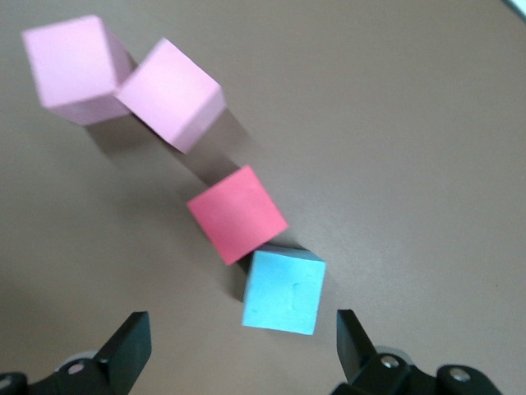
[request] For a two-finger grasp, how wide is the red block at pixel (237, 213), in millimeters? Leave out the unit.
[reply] 59
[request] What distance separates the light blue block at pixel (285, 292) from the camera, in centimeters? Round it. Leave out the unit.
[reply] 26
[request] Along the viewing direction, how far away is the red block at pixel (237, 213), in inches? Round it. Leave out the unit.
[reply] 10
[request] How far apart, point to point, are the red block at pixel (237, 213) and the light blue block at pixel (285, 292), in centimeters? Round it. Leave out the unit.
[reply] 7
